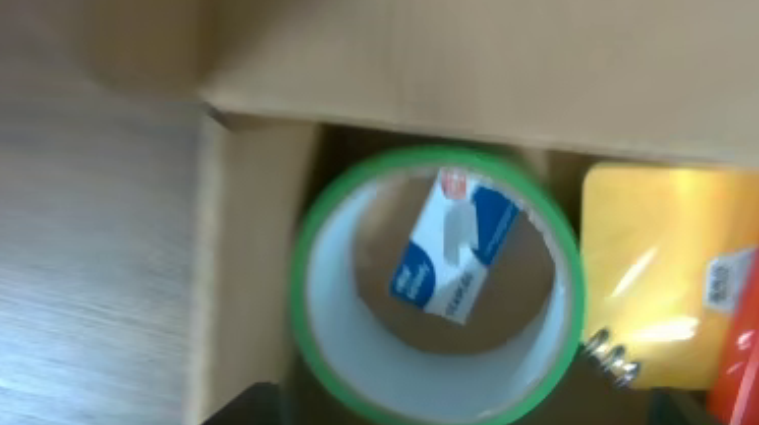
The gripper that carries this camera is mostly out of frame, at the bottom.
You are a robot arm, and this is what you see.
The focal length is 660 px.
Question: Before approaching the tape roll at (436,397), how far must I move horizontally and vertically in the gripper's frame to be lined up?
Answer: Left by 1.1 centimeters / down by 8.3 centimeters.

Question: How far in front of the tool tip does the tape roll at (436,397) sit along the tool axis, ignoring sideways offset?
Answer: 9.1 centimeters.

